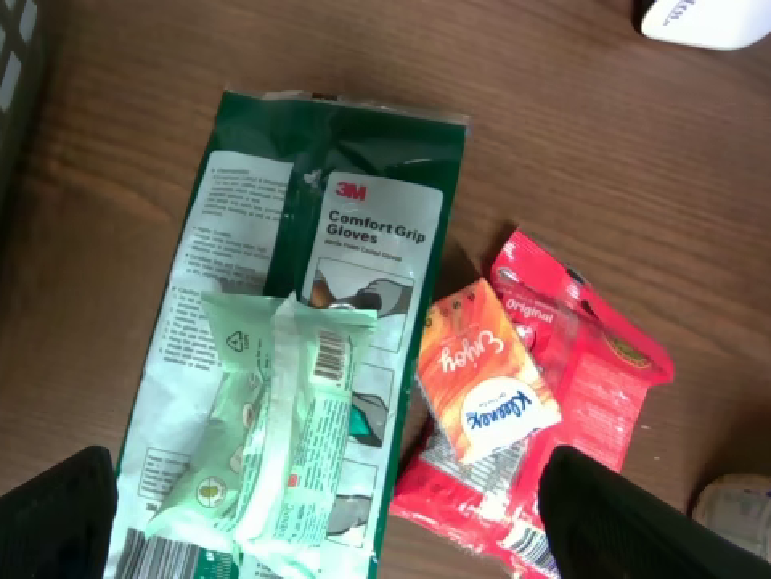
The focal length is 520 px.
Operator: Which horizontal direction, as seen in the wrist camera image, should the white barcode scanner be moved so it's aligned with the gripper?
(A) left
(B) right
Robot: (A) left
Operator: Thinking about the light green packet, would the white barcode scanner need to go farther away from the camera or closer to the camera to end up in the same spot?
(A) closer
(B) farther
Robot: (A) closer
Operator: Pick right or left: where is the light green packet relative to the gripper jaws in the photo?
(A) left
(B) right
Robot: (A) left
Operator: Image-space vertical direction needed to move the white barcode scanner onto the light green packet: up or down?
(A) up
(B) down
Robot: (B) down
